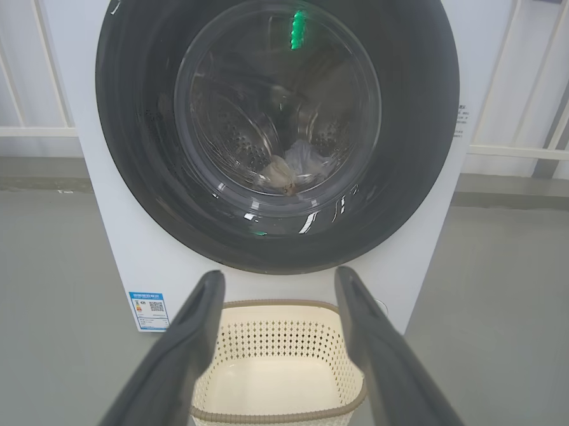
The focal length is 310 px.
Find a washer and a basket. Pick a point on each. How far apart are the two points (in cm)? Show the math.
Washer: pixel (275, 113), depth ≈ 48.8 cm
Basket: pixel (280, 389), depth ≈ 56.3 cm
Gap in the image plane ≈ 47.9 cm
Depth gap = 56.3 - 48.8 = 7.5 cm
Distance = √(gap in the image plane² + depth gap²) = √(47.9² + 7.5²) = 48.5 cm
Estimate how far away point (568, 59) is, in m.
1.175
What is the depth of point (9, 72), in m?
1.024
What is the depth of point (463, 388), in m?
0.564
